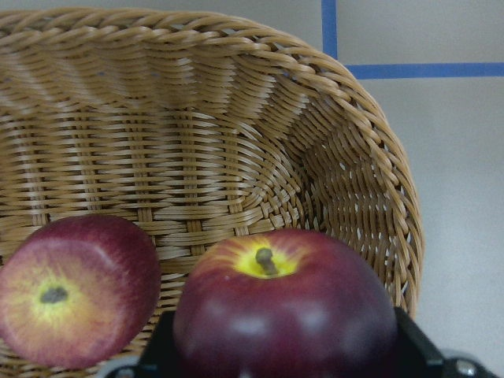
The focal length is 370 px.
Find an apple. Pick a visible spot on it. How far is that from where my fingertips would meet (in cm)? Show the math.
Where the fingertips would meet: at (280, 320), depth ~ 16.0 cm
Apple: at (280, 303), depth ~ 11.5 cm
Forward = object depth - fingertip depth = 11.5 - 16.0 = -4.5 cm
Right of the fingertips ~ -0.3 cm
Down from the fingertips ~ -2.2 cm
Total distance = sqrt(forward**2 + right**2 + down**2) = sqrt((-4.5)**2 + (-0.3)**2 + (-2.2)**2) = 5.0 cm
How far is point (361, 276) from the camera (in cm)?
12.9
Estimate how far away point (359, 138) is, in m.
0.196
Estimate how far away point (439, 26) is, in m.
0.259
